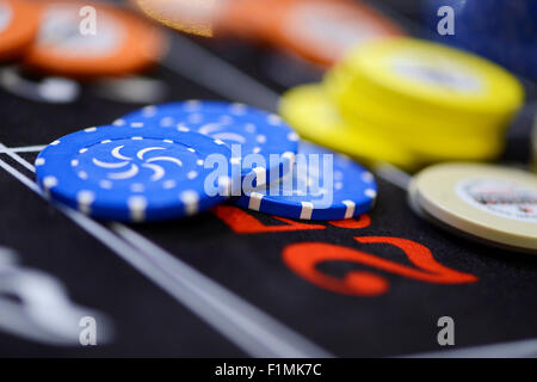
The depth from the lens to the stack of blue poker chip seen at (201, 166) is 6.2 inches.
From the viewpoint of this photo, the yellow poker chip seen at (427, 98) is 8.0 inches away.
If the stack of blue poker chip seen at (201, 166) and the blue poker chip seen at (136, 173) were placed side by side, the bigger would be the stack of blue poker chip.
